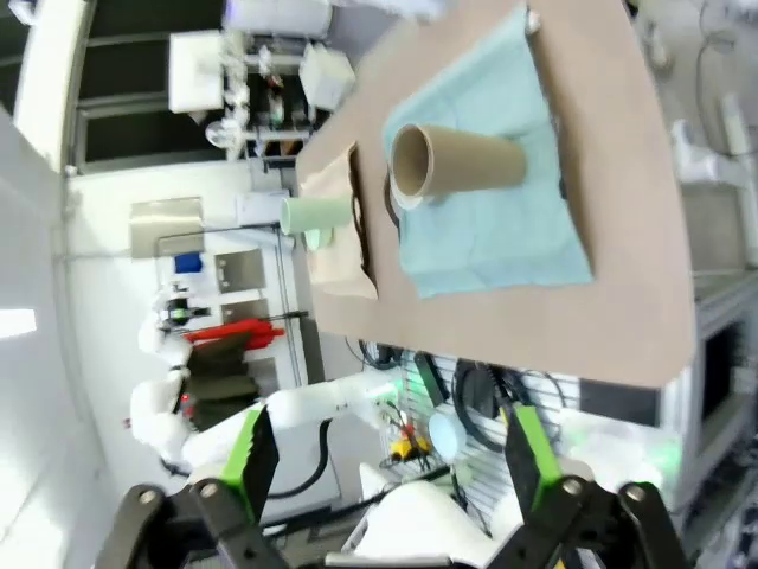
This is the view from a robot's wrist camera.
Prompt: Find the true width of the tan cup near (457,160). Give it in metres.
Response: approximately 0.070 m

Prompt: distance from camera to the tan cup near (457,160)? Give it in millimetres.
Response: approximately 452 mm

